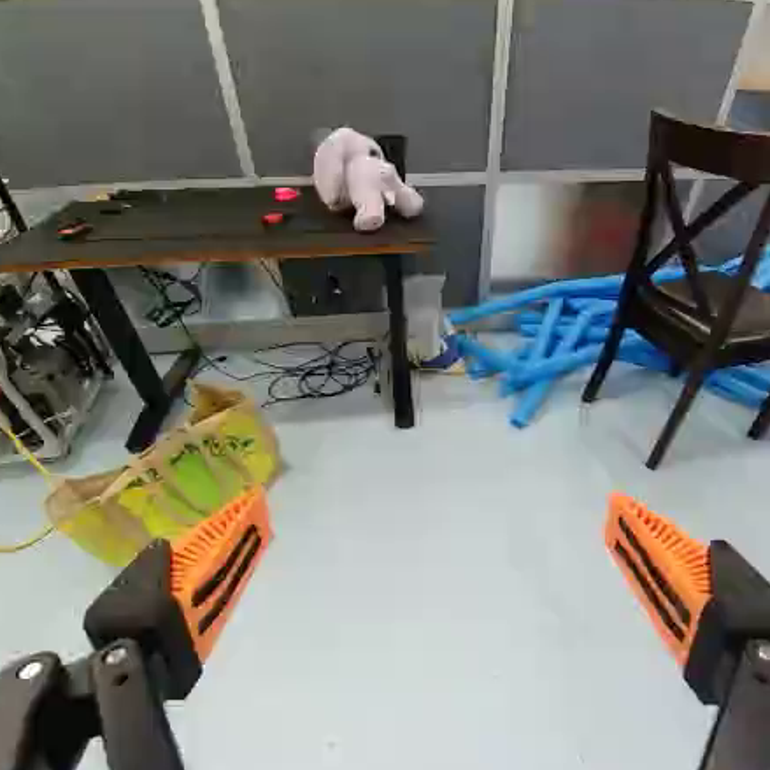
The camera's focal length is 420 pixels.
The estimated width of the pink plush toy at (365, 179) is two hundred sixty-three millimetres.
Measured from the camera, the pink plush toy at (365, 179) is one thousand fifty-two millimetres away.
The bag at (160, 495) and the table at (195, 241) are six hundred twenty-four millimetres apart.
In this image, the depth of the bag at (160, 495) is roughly nine hundred ninety-three millimetres.
